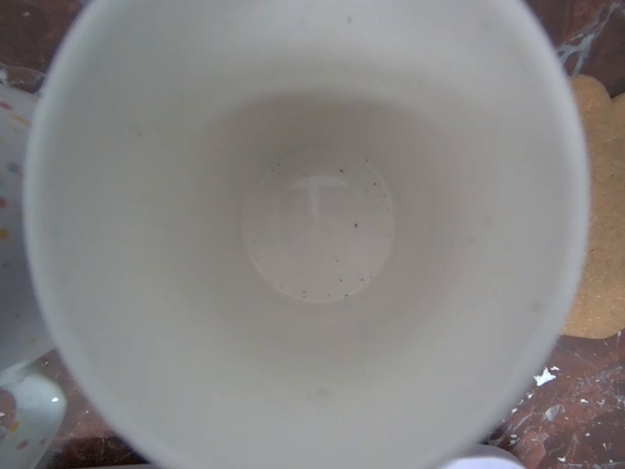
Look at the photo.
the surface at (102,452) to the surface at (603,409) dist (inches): 11.9
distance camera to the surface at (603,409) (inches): 5.9
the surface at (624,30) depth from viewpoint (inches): 4.8
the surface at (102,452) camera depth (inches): 6.4
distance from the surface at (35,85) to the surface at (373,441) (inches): 7.8
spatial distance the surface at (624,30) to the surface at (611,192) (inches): 2.9
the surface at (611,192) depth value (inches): 4.9
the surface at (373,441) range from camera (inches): 1.9
